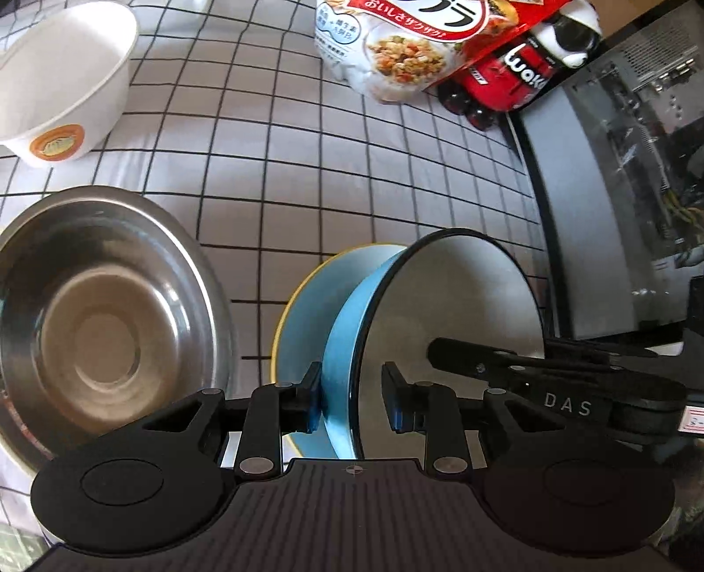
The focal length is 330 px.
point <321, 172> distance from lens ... 0.272 m.
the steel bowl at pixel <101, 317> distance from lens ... 0.170 m.
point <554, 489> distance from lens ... 0.046 m.
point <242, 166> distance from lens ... 0.242 m.
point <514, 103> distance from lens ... 0.317 m.
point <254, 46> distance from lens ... 0.271 m.
